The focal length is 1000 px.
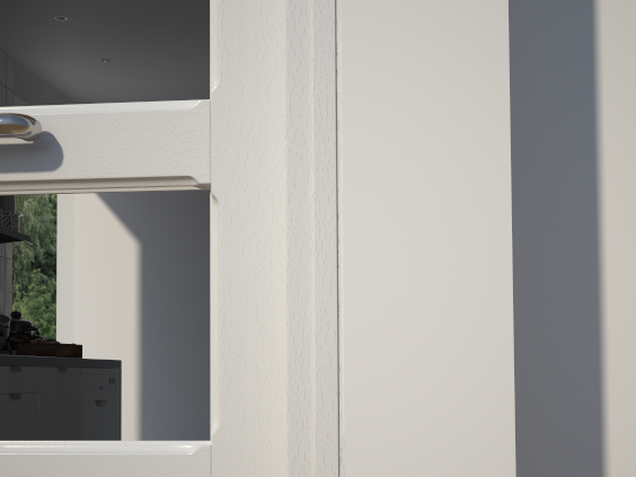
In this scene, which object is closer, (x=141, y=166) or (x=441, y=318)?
(x=441, y=318)

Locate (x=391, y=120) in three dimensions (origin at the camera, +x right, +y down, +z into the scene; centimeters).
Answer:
(9, -14, 121)

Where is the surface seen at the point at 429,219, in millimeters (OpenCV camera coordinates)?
(132, -22, 1191)

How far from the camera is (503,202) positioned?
3.89 feet

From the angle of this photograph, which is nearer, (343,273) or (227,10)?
(343,273)

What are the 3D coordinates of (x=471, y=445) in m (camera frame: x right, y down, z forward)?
(0.18, 0.24, 1.15)

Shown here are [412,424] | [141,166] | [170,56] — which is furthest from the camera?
[170,56]

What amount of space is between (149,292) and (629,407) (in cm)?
550

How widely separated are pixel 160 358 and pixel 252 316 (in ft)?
17.8

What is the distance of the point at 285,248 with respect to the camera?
1.26 meters

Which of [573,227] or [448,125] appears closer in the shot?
[448,125]

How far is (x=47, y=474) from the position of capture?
1.26 metres

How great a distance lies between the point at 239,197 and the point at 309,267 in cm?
15

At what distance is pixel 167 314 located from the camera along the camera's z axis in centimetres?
658

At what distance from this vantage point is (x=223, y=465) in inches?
48.7

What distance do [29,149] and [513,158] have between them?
651 millimetres

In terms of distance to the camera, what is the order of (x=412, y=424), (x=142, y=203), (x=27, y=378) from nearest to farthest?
(x=412, y=424)
(x=27, y=378)
(x=142, y=203)

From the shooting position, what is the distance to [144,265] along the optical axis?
6646mm

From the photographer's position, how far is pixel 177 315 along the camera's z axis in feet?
21.6

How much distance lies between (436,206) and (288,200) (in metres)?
0.18

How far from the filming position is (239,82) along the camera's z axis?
4.27ft

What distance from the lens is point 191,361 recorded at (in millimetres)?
6523

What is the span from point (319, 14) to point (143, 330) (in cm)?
554
